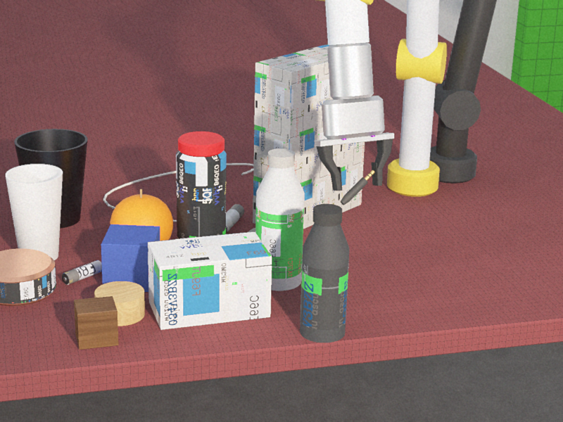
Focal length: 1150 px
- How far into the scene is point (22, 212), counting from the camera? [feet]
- 4.4 ft
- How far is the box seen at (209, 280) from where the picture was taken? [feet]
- 4.0 ft
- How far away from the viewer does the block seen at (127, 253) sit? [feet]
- 4.2 ft
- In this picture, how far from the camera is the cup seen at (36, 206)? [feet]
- 4.4 ft
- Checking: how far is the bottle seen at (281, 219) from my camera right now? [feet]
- 4.2 ft
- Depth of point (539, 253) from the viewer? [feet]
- 4.7 ft
